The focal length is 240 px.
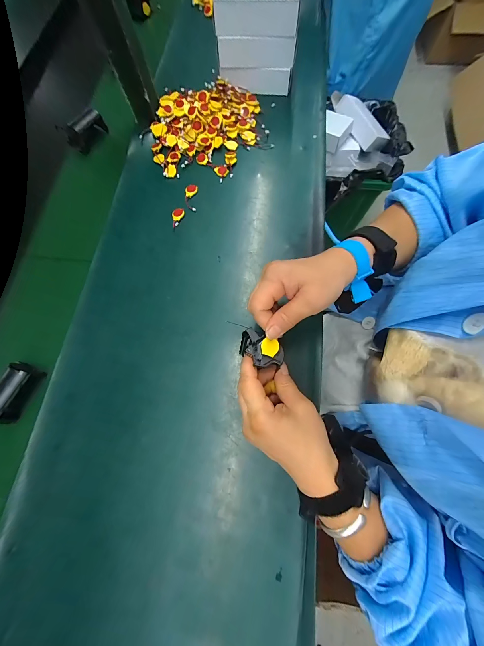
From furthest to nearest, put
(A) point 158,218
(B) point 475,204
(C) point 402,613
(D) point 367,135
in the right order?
(D) point 367,135 → (A) point 158,218 → (B) point 475,204 → (C) point 402,613

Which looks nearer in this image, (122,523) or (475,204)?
(475,204)

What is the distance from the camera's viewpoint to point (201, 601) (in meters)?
0.257

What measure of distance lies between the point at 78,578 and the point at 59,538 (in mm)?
45

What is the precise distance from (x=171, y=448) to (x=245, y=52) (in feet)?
2.175

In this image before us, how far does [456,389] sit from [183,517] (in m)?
0.308

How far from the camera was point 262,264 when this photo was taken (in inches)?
14.52

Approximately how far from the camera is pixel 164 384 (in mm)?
321

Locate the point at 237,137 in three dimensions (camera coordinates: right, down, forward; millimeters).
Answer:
(-9, -344, 449)

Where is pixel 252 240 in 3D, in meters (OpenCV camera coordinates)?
(0.016, -0.131, 0.383)

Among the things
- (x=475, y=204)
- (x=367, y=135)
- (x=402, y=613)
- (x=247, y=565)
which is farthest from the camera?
(x=367, y=135)

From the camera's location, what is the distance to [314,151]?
1.419 ft

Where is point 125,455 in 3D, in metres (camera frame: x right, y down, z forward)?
(-0.144, 0.163, 0.297)

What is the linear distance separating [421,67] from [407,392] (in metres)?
2.514

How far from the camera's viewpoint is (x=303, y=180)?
16.49 inches

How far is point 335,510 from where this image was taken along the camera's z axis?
0.226 m

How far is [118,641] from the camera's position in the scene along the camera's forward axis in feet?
0.829

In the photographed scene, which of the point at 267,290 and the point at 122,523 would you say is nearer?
the point at 267,290

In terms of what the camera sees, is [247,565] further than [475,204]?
Yes

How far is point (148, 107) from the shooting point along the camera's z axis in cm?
43.9

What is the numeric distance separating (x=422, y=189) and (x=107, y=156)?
1.812 ft

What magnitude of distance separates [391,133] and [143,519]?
979 mm

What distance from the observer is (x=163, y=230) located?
1.287 ft
